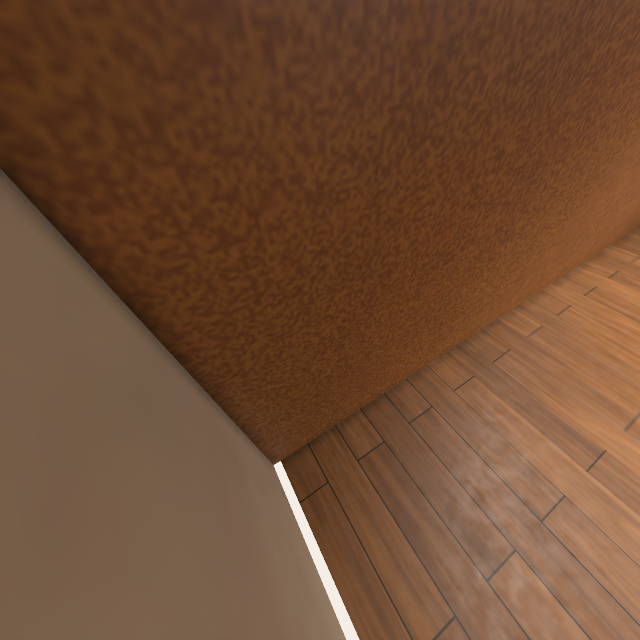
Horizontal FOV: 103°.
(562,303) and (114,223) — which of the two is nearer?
(114,223)

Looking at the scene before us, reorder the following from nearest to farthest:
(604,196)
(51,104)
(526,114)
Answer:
(51,104) < (526,114) < (604,196)

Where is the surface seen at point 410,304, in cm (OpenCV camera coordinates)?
(25.7, -4.4, 71.7)

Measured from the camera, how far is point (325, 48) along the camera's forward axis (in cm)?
25.9

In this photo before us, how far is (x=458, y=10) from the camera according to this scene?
302 millimetres

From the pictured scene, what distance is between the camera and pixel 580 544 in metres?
0.761

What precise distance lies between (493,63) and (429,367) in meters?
1.047

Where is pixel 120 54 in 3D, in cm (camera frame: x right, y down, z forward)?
(-15.5, -20.6, 19.6)

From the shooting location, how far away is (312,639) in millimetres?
392

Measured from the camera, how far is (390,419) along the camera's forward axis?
3.426 ft

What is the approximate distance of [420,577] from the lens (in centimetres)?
74.0

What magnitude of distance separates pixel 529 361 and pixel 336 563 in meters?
1.146

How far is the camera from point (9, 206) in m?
0.189

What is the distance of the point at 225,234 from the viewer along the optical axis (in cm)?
32.4

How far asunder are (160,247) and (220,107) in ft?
0.522

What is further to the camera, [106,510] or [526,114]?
[526,114]

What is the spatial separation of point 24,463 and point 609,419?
1564 mm

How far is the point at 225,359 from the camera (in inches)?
18.42

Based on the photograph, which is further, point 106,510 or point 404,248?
point 404,248

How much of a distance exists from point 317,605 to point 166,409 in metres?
0.593

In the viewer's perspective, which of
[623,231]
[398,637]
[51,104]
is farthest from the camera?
[623,231]

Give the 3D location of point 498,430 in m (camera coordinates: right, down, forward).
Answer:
(0.697, 0.432, 0.986)

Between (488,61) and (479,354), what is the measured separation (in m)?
1.134
